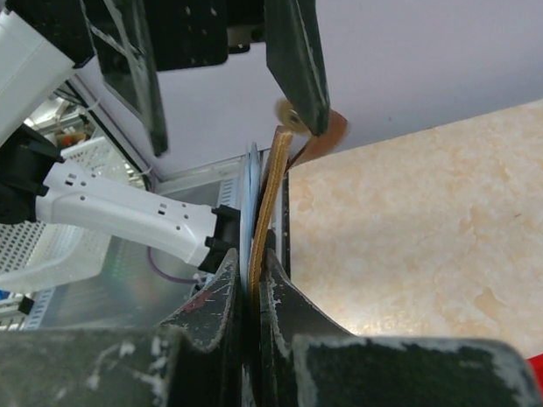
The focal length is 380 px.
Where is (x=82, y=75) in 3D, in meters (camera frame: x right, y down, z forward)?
(-0.326, -0.221, 0.645)

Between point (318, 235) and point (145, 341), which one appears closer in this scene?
point (145, 341)

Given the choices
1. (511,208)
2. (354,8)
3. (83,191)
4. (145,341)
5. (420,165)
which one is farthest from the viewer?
(420,165)

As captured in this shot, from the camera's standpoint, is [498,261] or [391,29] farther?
[391,29]

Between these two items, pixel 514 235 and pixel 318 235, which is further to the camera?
pixel 318 235

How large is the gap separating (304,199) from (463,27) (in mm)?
359

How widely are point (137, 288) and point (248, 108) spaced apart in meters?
0.379

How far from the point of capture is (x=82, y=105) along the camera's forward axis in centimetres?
66.9

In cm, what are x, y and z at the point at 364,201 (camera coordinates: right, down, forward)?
(14.8, -0.3, 60.6)

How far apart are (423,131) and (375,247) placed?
246 mm

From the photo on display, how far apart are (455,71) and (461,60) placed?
0.062 ft

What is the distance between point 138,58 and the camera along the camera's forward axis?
0.422ft

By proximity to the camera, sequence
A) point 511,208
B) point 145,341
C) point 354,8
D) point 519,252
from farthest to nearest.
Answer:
point 354,8
point 511,208
point 519,252
point 145,341

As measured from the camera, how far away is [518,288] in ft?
1.458

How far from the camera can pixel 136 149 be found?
0.765m

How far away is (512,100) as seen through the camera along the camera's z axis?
0.657 m

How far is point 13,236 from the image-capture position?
30.44 inches

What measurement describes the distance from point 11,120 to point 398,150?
1.809 feet

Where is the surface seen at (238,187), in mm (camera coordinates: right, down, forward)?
(-64, -30, 733)

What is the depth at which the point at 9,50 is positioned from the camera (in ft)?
0.893

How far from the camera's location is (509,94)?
65.1cm

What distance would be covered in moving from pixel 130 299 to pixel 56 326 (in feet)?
0.510

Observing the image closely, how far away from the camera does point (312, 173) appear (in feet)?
2.258
